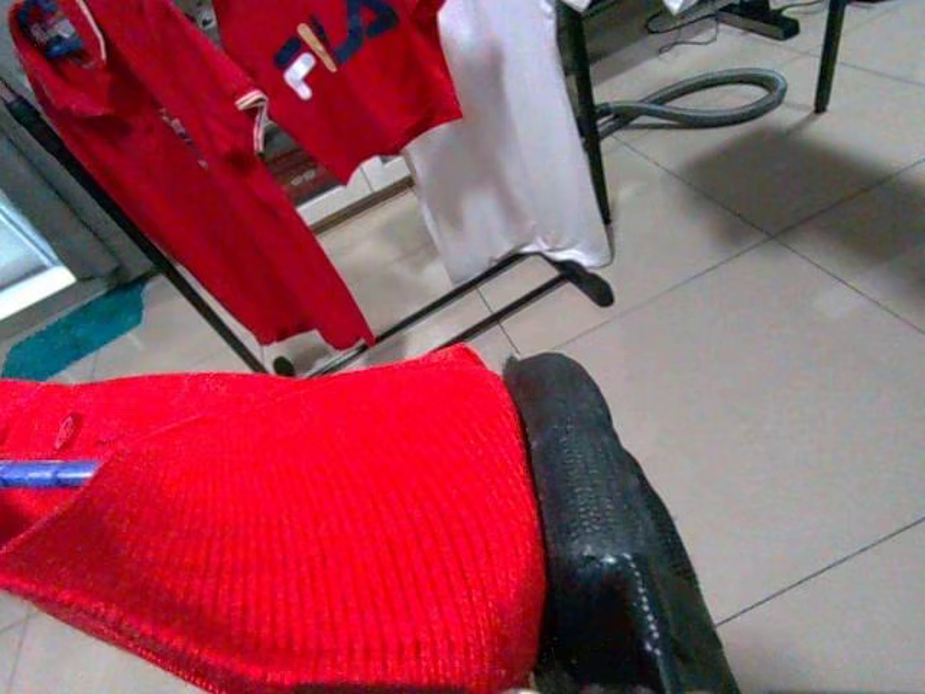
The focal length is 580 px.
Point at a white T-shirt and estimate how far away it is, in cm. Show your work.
Location: (502, 180)
Endpoints: (408, 160), (574, 121)
Apparent span = sqrt((574 - 408)^2 + (160 - 121)^2) = 171 px
Physical span ≈ 29.4 cm
Distance = focal length * physical span / apparent span = 580 * 29.4 / 171 = 99.7 cm
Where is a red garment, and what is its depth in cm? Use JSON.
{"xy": [354, 78], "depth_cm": 82.6}
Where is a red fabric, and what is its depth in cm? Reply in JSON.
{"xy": [270, 534], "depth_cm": 6.3}
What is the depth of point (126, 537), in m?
0.062
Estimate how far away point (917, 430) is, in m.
0.746
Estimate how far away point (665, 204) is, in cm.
116.8
